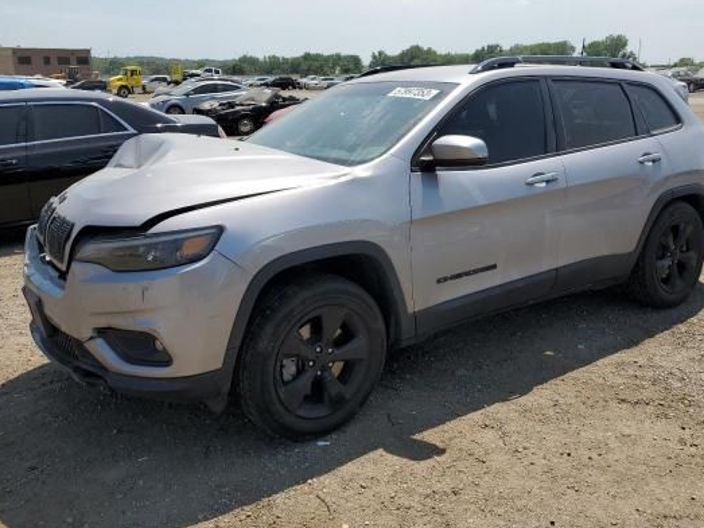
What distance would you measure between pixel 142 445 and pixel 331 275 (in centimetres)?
122

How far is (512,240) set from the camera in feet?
12.3

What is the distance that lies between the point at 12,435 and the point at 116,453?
1.93 feet

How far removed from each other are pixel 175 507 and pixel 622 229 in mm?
3146

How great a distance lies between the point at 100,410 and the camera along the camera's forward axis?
360cm

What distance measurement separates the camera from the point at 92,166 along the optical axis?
7.08 meters

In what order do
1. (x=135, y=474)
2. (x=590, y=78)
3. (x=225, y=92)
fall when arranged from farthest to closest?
(x=225, y=92) → (x=590, y=78) → (x=135, y=474)

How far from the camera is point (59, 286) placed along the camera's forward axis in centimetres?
310

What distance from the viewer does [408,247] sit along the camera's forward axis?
3.34 meters

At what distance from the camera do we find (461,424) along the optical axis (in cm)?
343

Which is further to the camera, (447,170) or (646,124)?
(646,124)

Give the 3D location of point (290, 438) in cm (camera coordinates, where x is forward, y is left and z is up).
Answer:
(320, 29, -81)

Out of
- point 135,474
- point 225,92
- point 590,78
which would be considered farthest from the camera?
point 225,92

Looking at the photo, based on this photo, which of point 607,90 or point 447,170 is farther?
point 607,90

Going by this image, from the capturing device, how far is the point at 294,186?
3.09m

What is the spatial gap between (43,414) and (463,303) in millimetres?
2269

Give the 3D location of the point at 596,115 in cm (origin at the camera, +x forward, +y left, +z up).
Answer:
(434, -159, 97)

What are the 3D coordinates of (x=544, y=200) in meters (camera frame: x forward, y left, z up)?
(3.87, -1.11, 0.37)

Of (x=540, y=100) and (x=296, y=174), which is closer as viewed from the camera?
(x=296, y=174)

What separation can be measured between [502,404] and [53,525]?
2.19 meters

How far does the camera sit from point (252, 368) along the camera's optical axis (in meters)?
2.98

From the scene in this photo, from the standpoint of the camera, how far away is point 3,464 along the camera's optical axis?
10.4ft

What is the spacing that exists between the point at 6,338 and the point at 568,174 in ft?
12.3
